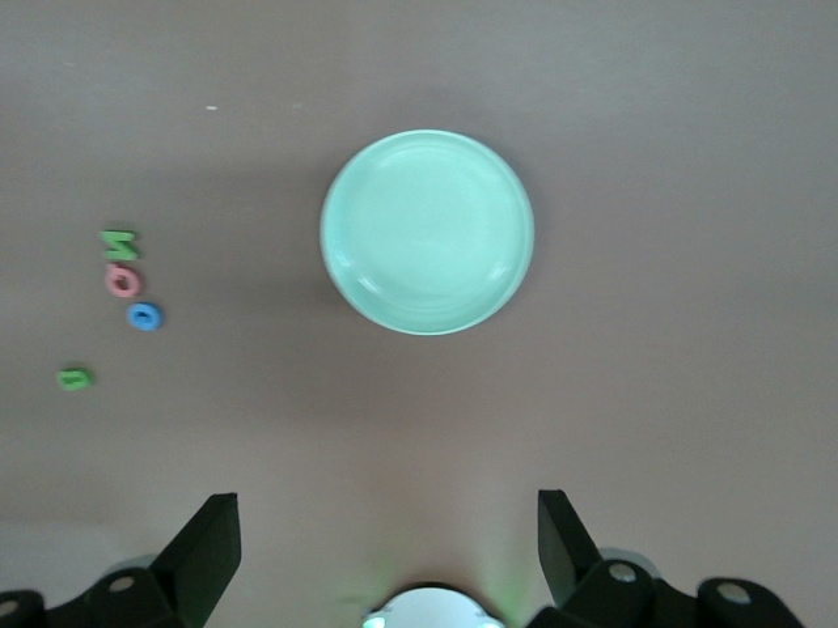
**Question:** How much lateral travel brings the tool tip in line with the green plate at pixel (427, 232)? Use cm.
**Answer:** right: 2.0

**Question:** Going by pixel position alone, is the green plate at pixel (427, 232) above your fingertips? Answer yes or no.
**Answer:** Yes

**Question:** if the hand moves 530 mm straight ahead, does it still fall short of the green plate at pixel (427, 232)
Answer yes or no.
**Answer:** No

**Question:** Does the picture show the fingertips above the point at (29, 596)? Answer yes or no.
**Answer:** Yes

